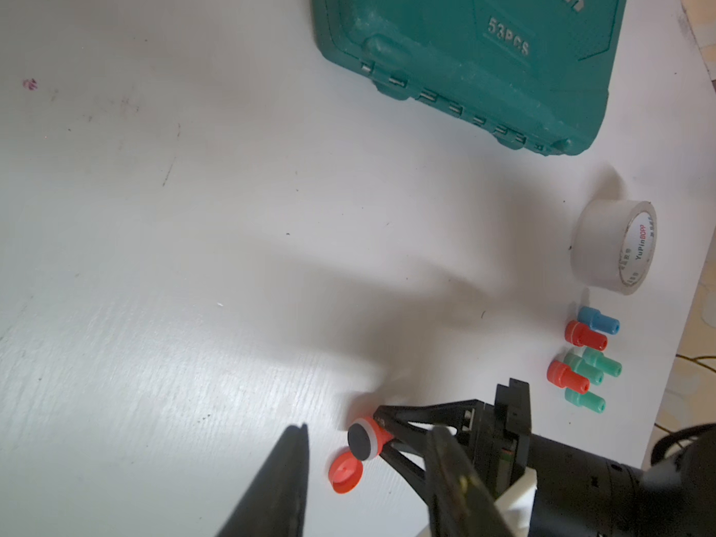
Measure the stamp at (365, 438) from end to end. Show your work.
Real size ≈ 2.8 cm
Edge pixels: (352, 453), (378, 425)
Size in the image = √((378 - 352)² + (453 - 425)²) = 38 px
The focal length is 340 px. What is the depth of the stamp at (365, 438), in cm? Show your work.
Depth = focal length · real size / size in the image = 340 · 2.8 / 38 = 25.1 cm
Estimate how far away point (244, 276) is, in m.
0.201
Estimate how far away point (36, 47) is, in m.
0.143
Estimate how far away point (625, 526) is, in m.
0.198
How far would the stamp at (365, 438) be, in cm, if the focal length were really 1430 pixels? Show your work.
Depth = focal length · real size / size in the image = 1430 · 2.8 / 38 = 105.4 cm
